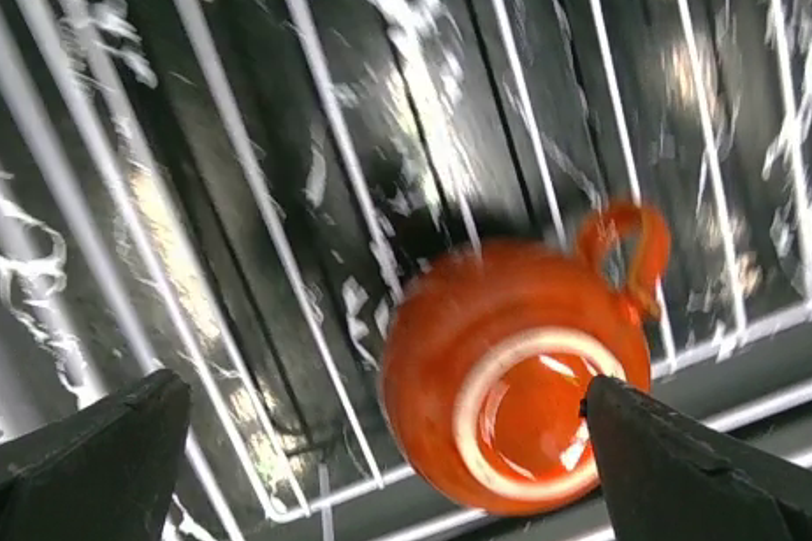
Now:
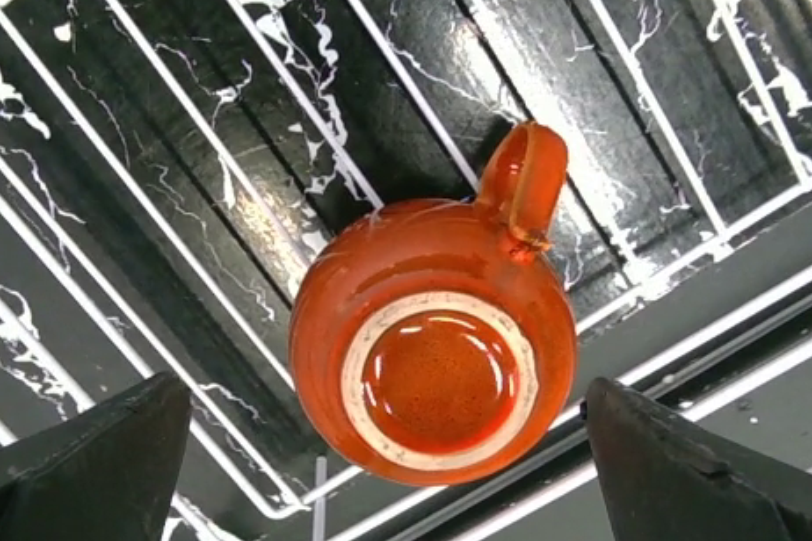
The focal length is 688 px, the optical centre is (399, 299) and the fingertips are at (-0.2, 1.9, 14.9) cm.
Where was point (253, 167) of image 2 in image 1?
[350, 173]
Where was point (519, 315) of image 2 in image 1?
[625, 364]
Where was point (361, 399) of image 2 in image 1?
[471, 422]
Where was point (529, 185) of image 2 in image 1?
[647, 255]
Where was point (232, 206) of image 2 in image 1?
[318, 205]
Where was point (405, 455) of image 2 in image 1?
[493, 479]
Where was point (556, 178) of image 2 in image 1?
[660, 253]
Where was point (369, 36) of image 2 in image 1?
[495, 84]
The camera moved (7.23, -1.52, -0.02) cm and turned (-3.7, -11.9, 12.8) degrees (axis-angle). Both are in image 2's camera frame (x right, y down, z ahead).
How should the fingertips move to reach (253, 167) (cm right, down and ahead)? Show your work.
Same point in image 1: (350, 173)
Lens distortion: small
With the camera's turn undone = (350, 173) rotated by (3.7, 11.9, -12.8) degrees = (460, 125)
Parallax in x = 460 − 253 = 207 px
Pixels from centre = 460 − 399 = 61 px
Depth = (focal length × move right − pixels from centre × move ahead) / parallax = (688 × 7.23 − 61 × (-0.02)) / 207 = (4974.24 − (-1.22)) / 207 = 4975.46 / 207 = 24.0 cm
Right of the camera = (x − centre x) × depth / focal length = (253 − 399) × 24.0 / 688 = -5.1 cm
Down from the camera = (y − centre y) × depth / focal length = (167 − 299) × 24.0 / 688 = -4.6 cm
Offset = (right, down, depth) − fingertips = (-5.1, -4.6, 24.0) − (-0.2, 1.9, 14.9) = (-4.9, -6.5, 9.1) cm
If I closed now, would that point be between the fingertips? no
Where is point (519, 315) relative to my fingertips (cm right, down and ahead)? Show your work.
Same point in image 1: (625, 364)
Lens distortion: small
With the camera's turn undone = (625, 364) rotated by (3.7, 11.9, -12.8) degrees = (801, 250)
Parallax in x = 801 − 519 = 282 px
Pixels from centre = 801 − 399 = 402 px
Depth = (focal length × move right − pixels from centre × move ahead) / parallax = (688 × 7.23 − 402 × (-0.02)) / 282 = (4974.24 − (-8.04)) / 282 = 4982.28 / 282 = 17.7 cm
Right of the camera = (x − centre x) × depth / focal length = (519 − 399) × 17.7 / 688 = 3.1 cm
Down from the camera = (y − centre y) × depth / focal length = (315 − 299) × 17.7 / 688 = 0.4 cm
Offset = (right, down, depth) − fingertips = (3.1, 0.4, 17.7) − (-0.2, 1.9, 14.9) = (3.3, -1.5, 2.8) cm
If I closed now, would that point be between the fingertips? no
